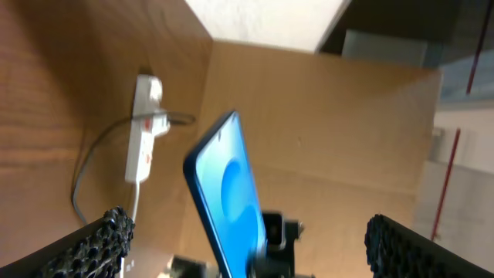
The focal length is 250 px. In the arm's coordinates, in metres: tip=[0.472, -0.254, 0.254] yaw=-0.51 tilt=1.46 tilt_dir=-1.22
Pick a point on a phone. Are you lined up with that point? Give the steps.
Phone: at (217, 166)
Spot straight below the gripper: left of the image
Error right in the image ≈ 0.036 m
Error up in the image ≈ -0.051 m
Image right, in the arm's axes = (cos(yaw), sin(yaw)) = (cos(-0.51), sin(-0.51)) = (0.873, -0.488)
Image up, in the arm's axes = (-sin(yaw), cos(yaw)) = (0.488, 0.873)
Move = error right × image right + error up × image up = 0.036 × (0.873, -0.488) + (-0.051) × (0.488, 0.873) = (0.007, -0.062) m
New position = tip + move = (0.472, -0.254) + (0.007, -0.062) = (0.479, -0.316) m
Distance to move = √(0.007² + (-0.062)²) = 0.062 m
Lined up (within 0.02 m)? 0.062 ≥ 0.02, so no
